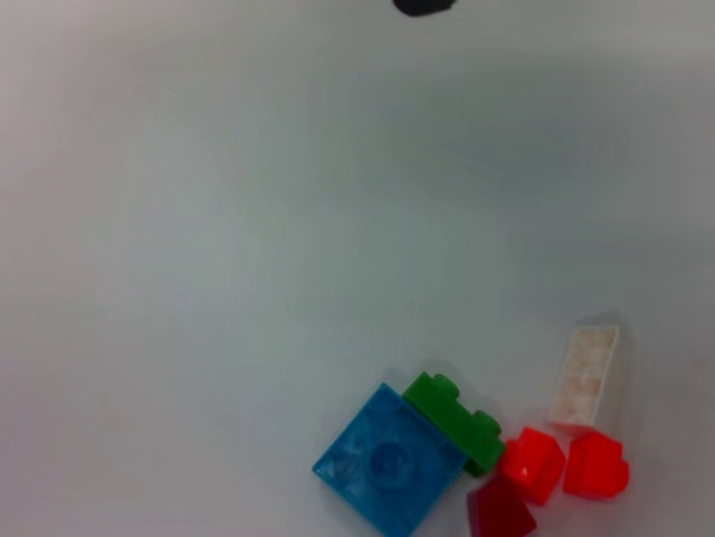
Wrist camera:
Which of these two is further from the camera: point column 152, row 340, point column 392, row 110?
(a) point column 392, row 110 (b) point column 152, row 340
a
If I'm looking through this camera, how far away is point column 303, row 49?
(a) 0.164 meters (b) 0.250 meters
b
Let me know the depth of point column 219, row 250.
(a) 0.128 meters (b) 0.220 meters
b
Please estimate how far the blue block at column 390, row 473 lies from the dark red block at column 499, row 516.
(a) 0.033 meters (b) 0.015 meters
a
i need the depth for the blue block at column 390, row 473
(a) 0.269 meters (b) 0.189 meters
b
